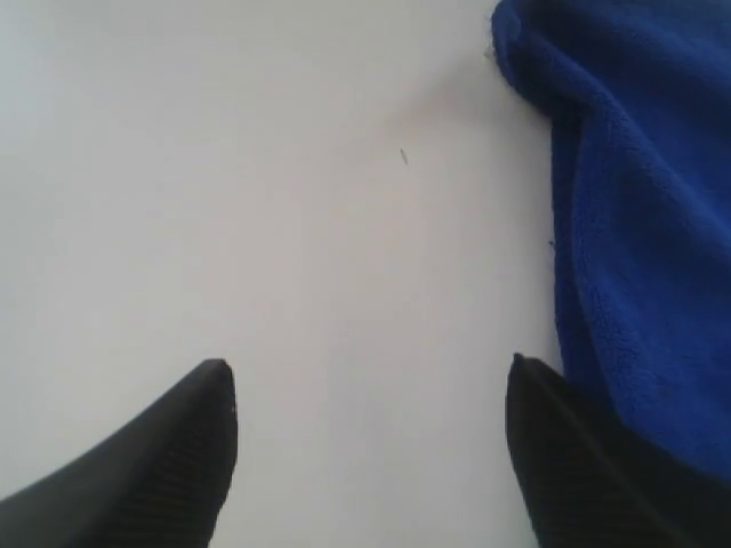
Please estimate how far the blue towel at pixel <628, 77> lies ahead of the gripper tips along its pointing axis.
Roughly 12.4 cm ahead of the tips.

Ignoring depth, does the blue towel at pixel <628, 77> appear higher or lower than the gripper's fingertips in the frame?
In the frame, the blue towel at pixel <628, 77> appears higher than the gripper's fingertips.

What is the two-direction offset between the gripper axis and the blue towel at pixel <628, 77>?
Shift 9.9 cm right and 5.7 cm up.

